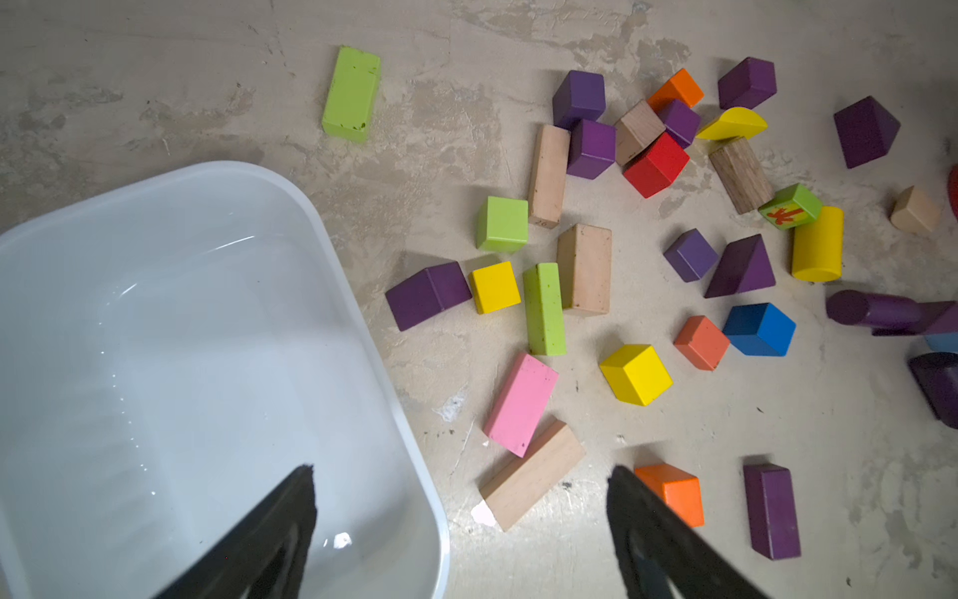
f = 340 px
Of the green cube at x=347, y=115 and the pink block at x=530, y=383, which one is closer to the gripper's fingertips?

the pink block

Answer left or right: which side of the cylinder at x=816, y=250 is the hand on in the photo?

left

In this photo, which way must the cylinder travel vertically to reach the green cube at x=347, y=115: up or down?

up

Would advancing the gripper 30 cm along its pointing direction carry the fingertips beyond the point level with the cylinder? Write 1 for yes and 0 for no.

1

